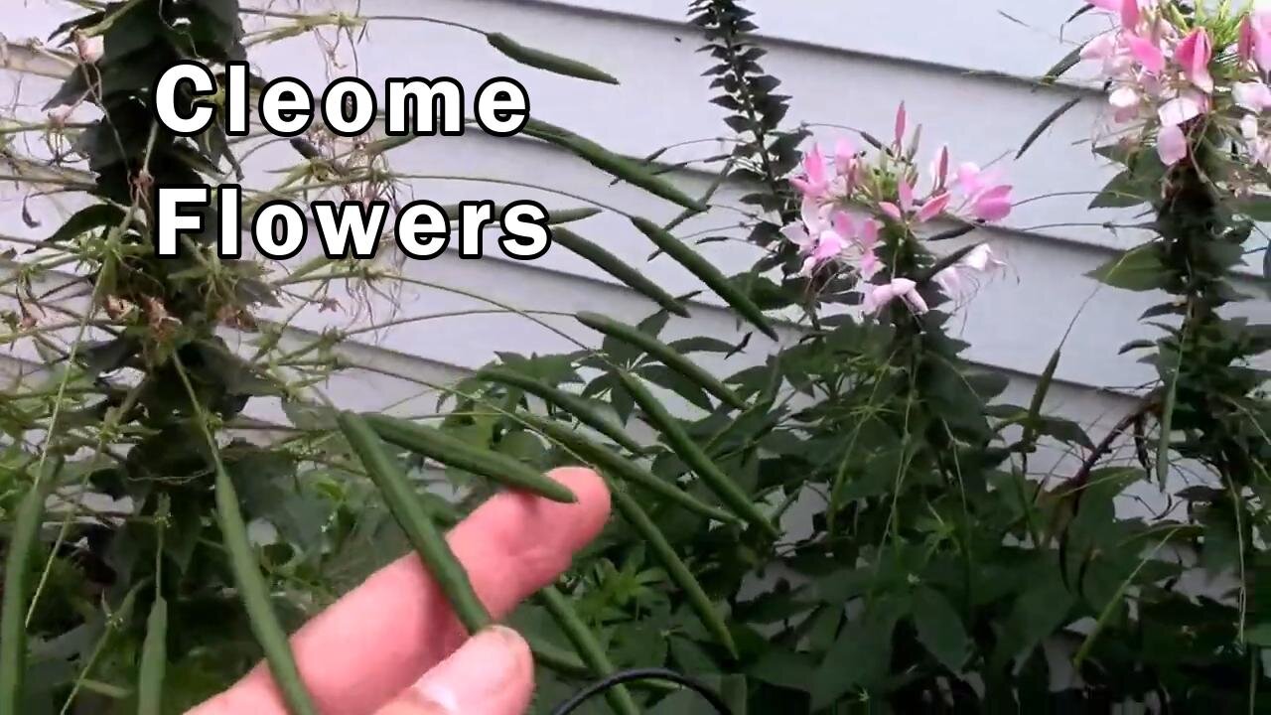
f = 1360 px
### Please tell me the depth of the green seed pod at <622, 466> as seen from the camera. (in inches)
Close to 17.3 in.

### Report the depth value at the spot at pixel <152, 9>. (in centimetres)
Around 42.5 cm.

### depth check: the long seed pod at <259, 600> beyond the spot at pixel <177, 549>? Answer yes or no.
no

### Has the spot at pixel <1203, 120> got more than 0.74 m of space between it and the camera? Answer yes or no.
no

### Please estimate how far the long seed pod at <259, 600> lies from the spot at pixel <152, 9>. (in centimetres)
They're about 19.1 cm apart.

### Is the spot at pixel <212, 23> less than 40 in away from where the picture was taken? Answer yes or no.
yes

